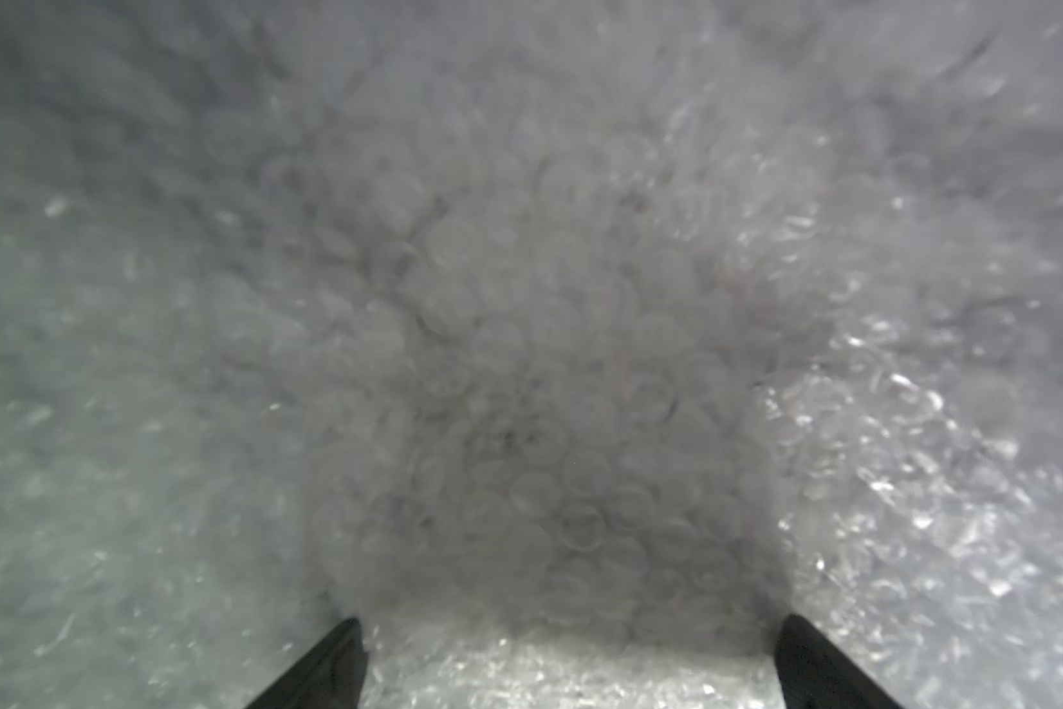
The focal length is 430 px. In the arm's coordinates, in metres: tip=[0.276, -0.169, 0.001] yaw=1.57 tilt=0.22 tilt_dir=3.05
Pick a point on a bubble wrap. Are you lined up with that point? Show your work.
Bubble wrap: pixel (569, 333)
Going straight down, the gripper lands at: (561, 637)
Offset right in the picture ≈ 0.002 m
Offset up in the picture ≈ 0.063 m
Picture right, in the arm's axes = (cos(yaw), sin(yaw)) = (cos(1.57), sin(1.57)) = (0.001, 1.000)
Picture up, in the arm's axes = (-sin(yaw), cos(yaw)) = (-1.000, 0.001)
Move = offset right × picture right + offset up × picture up = 0.002 × (0.001, 1.000) + 0.063 × (-1.000, 0.001) = (-0.063, 0.002) m
New position = tip + move = (0.276, -0.169) + (-0.063, 0.002) = (0.213, -0.167) m
Length of the move = √((-0.063)² + 0.002²) = 0.063 m
Lined up (within 0.02 m)? 0.063 ≥ 0.02, so no
